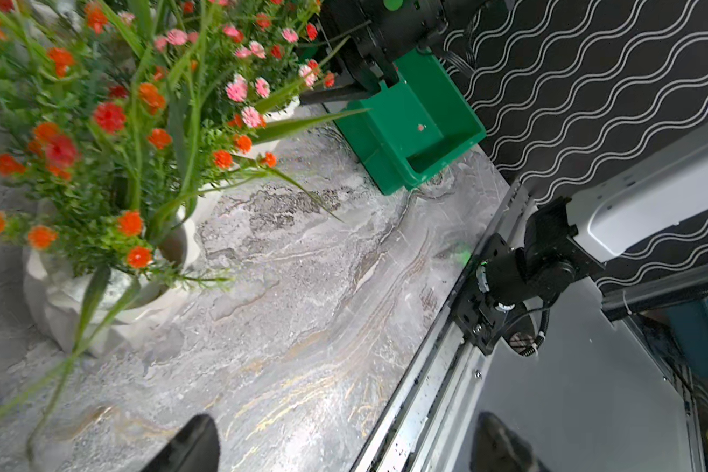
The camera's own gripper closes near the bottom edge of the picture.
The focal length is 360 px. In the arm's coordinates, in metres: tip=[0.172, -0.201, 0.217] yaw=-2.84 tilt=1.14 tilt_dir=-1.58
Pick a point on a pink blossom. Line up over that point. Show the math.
Pink blossom: pixel (238, 87)
Spot straight below the gripper: (180, 465)
Gap right in the picture ~ -0.038 m, after correcting for the viewing angle (in raw pixels, the point is right of the landing spot)
Gap up in the picture ~ 0.163 m
Picture right, in the arm's axes = (cos(yaw), sin(yaw)) = (cos(-2.84), sin(-2.84)) = (-0.955, -0.297)
Picture up, in the arm's axes = (-sin(yaw), cos(yaw)) = (0.297, -0.955)
Move = gap right * picture right + gap up * picture up = -0.038 * (-0.955, -0.297) + 0.163 * (0.297, -0.955) = (0.085, -0.144) m
New position = tip + move = (0.172, -0.201) + (0.085, -0.144) = (0.257, -0.345) m
Length of the move = sqrt(0.085**2 + (-0.144)**2) = 0.167 m
Lined up already (within 0.02 m)? 0.167 >= 0.02, so no
